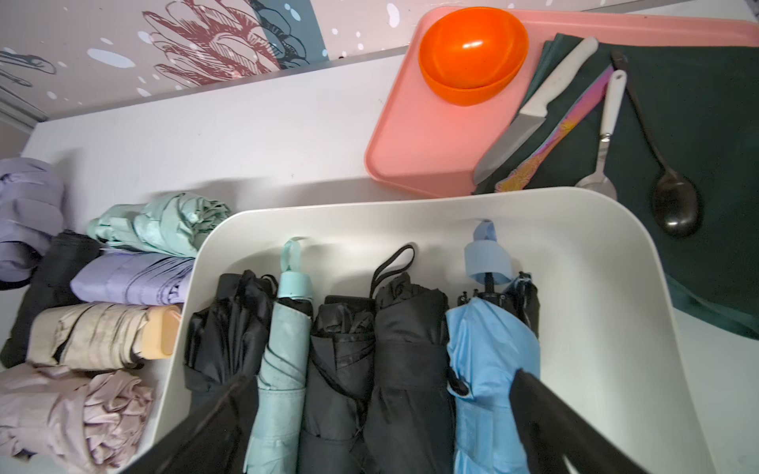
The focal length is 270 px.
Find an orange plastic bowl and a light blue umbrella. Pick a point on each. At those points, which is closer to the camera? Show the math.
Orange plastic bowl: at (472, 48), depth ≈ 31.1 cm
Light blue umbrella: at (272, 445), depth ≈ 19.1 cm
Comparison: 19.1 < 31.1
Closer to the camera: light blue umbrella
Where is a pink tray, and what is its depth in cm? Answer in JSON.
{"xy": [431, 140], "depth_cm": 32.6}
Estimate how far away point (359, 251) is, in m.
0.296
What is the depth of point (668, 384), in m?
0.165
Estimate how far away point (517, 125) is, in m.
0.300
